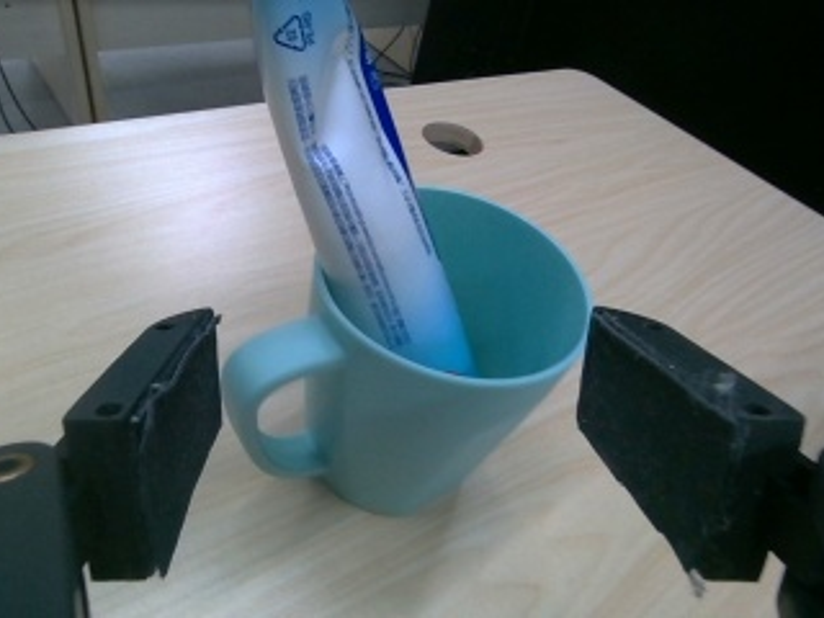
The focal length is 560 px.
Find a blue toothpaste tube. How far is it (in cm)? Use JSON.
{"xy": [320, 78], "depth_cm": 14.1}
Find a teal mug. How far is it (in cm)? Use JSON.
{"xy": [408, 421], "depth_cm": 15.8}
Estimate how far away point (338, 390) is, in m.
0.167
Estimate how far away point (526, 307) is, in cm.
20.1
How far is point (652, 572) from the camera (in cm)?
22.2
